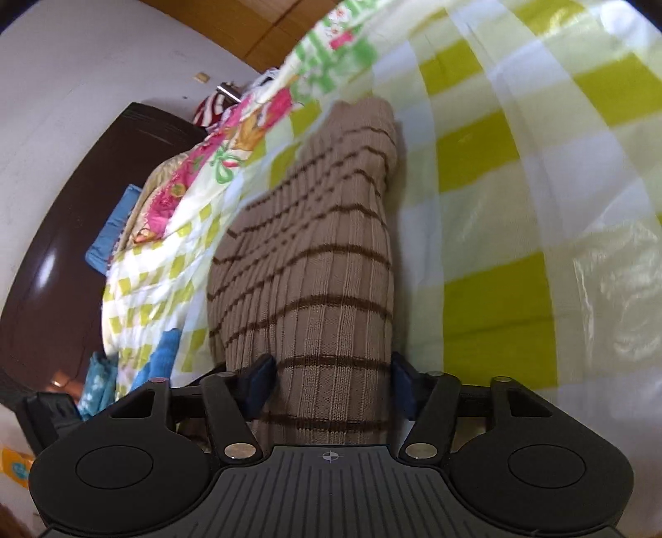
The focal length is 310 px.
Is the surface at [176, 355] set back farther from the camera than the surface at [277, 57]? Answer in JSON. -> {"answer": false}
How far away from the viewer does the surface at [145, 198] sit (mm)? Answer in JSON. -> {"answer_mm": 958}
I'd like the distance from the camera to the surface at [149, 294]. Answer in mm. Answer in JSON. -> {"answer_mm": 685}
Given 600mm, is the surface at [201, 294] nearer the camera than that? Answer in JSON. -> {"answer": true}
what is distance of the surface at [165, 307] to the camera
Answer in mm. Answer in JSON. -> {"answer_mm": 578}
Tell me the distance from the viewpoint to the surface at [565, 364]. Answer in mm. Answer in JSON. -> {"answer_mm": 81}
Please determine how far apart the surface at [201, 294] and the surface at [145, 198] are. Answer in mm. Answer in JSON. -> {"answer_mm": 829}
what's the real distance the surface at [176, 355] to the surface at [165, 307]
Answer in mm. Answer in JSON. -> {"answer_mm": 255}
